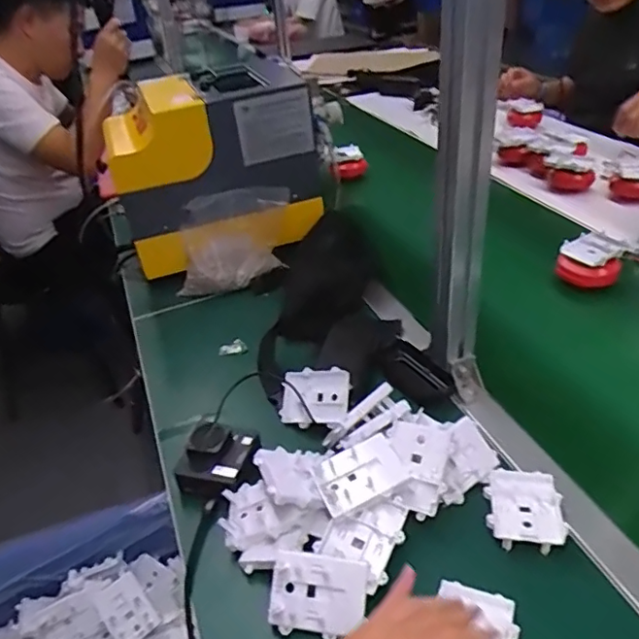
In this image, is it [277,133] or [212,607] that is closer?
[212,607]

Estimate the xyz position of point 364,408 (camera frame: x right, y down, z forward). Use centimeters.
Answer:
(4.8, 9.5, 60.9)

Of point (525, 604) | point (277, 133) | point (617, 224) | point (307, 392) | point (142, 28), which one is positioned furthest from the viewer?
point (142, 28)

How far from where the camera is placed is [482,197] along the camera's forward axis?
0.571 metres

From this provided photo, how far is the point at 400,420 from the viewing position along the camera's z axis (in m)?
0.580

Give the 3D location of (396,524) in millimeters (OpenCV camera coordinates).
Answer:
(70, 187, 519)

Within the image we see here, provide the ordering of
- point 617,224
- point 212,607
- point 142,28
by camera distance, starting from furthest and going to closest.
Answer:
point 142,28 > point 617,224 > point 212,607

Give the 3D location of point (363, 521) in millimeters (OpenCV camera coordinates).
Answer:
(40, 184, 519)

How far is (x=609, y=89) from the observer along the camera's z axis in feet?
4.309

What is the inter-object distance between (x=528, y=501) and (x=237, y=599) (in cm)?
29.3

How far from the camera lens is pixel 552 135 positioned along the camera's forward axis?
1199mm

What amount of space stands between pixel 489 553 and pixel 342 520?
0.137 meters

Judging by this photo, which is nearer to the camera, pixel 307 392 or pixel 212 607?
pixel 212 607

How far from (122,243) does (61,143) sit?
1.524ft

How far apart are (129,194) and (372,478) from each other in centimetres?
56.0

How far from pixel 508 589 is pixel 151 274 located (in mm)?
729

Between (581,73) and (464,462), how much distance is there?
123.6cm

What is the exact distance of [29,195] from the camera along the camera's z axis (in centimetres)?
137.9

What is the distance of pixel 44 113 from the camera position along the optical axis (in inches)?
45.39

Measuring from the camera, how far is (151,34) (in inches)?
80.50

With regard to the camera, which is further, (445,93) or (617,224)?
(617,224)

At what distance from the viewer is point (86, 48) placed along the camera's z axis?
1.210m

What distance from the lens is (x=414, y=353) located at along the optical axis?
743mm
